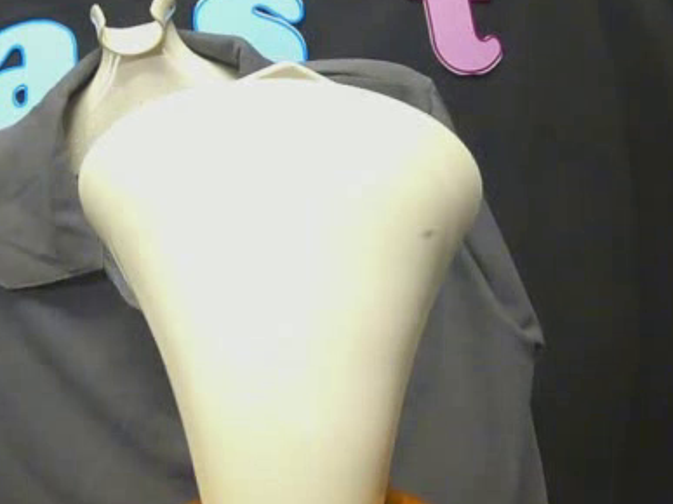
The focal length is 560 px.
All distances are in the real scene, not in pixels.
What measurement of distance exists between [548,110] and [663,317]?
2.084 ft

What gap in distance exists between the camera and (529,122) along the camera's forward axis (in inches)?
43.69

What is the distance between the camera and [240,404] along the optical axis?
0.110m

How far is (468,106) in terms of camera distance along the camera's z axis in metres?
1.078

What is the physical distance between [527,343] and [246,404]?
13.48 inches

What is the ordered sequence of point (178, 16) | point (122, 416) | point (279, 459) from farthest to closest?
point (178, 16), point (122, 416), point (279, 459)

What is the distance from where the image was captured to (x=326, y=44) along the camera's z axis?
3.264 feet

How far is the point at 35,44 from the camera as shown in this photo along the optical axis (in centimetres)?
87.7

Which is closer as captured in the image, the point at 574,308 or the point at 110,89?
the point at 110,89

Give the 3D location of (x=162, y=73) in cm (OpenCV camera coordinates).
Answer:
(-12.6, -15.1, 37.8)

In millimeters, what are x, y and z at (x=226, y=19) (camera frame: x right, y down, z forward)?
(-197, -496, 946)

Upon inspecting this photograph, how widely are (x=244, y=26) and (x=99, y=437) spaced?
2.876 ft

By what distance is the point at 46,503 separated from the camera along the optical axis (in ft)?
1.065

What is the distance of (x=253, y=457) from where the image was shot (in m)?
0.108

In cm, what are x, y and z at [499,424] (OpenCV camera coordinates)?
(12.7, 15.2, 39.9)

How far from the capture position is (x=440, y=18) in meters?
1.040

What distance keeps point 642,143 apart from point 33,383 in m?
1.298

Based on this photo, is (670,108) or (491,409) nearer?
(491,409)

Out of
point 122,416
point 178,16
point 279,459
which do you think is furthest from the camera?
point 178,16

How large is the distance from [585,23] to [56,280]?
125.7cm

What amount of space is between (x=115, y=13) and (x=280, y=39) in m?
0.322

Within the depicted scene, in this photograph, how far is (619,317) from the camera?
1220 millimetres

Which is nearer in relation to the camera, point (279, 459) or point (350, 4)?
point (279, 459)
